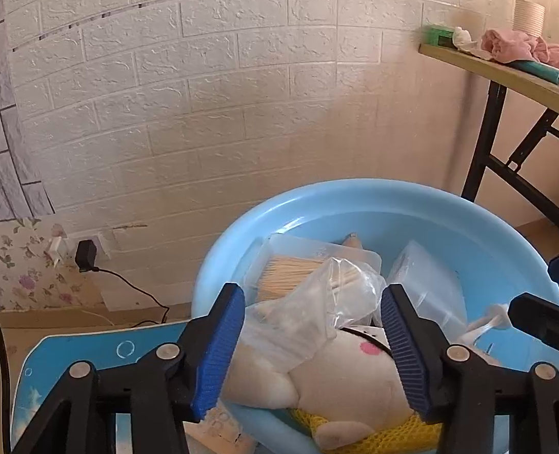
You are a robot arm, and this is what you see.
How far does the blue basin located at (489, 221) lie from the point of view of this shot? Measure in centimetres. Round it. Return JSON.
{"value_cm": 23}

